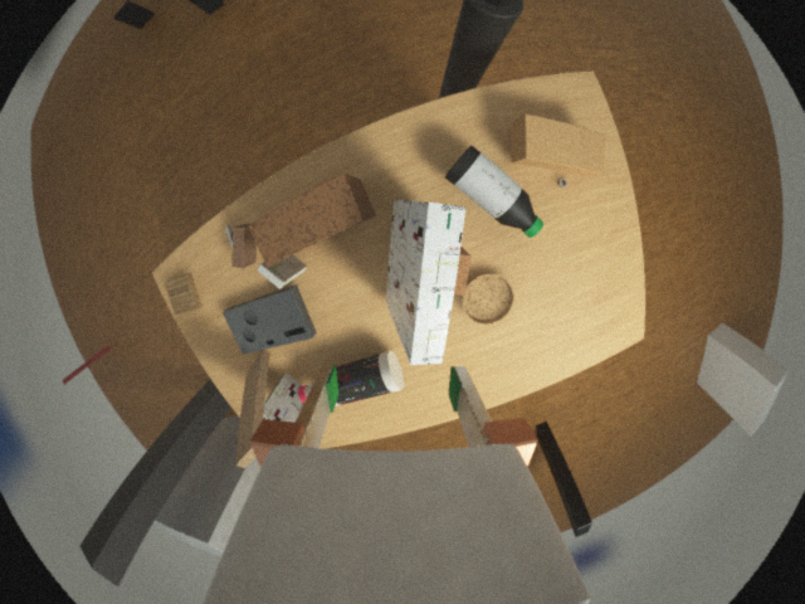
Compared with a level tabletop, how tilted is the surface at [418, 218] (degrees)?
76
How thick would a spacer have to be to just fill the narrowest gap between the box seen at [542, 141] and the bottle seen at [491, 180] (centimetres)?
2.6
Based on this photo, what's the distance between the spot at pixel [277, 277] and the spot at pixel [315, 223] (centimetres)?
8.7
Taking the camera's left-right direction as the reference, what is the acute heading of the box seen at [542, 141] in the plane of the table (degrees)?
0
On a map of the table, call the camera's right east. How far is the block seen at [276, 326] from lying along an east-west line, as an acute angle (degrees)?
16
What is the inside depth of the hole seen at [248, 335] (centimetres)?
0.8
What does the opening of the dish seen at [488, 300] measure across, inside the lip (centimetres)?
7.5
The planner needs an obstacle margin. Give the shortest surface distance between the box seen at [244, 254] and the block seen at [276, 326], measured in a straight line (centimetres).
5.5
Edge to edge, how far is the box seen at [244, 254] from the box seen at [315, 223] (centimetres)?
4.4
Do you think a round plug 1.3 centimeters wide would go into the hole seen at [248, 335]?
yes
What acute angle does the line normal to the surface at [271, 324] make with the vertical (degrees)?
0
